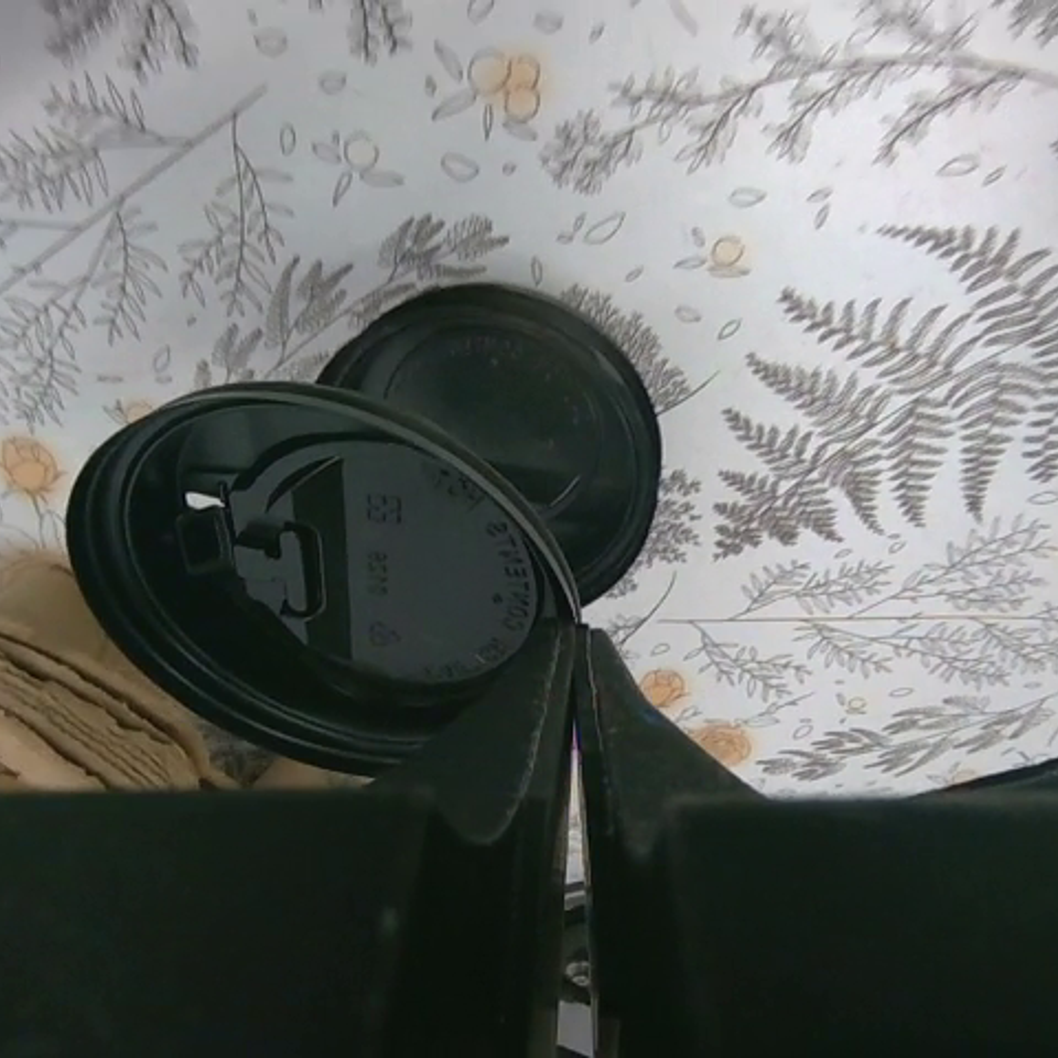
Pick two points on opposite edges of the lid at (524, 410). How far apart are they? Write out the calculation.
Real size: about 8.9 cm
Edge pixels: (400, 307), (651, 516)
Apparent size = sqrt((651 - 400)^2 + (516 - 307)^2) = 327 px
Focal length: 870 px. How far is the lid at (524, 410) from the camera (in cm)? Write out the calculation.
Depth = focal length * real size / apparent size = 870 * 8.9 / 327 = 23.7 cm
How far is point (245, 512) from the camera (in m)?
0.155
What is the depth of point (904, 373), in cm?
24.2
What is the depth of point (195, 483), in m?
0.151
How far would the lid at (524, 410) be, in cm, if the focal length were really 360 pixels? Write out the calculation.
Depth = focal length * real size / apparent size = 360 * 8.9 / 327 = 9.8 cm
